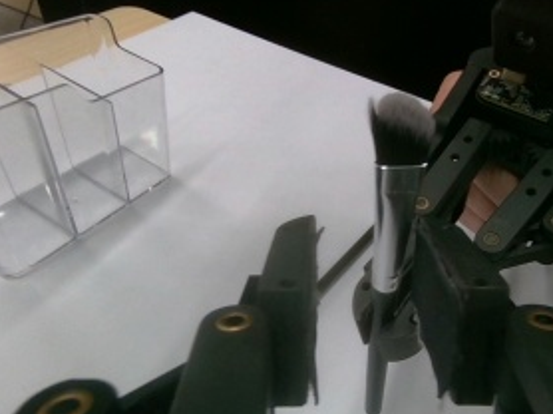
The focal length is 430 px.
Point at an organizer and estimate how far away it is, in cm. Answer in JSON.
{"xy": [34, 140], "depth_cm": 21.1}
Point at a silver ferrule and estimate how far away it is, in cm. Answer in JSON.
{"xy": [398, 180], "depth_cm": 7.7}
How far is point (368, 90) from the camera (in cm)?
47.7
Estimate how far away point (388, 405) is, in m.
0.233
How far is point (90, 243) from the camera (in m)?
0.269
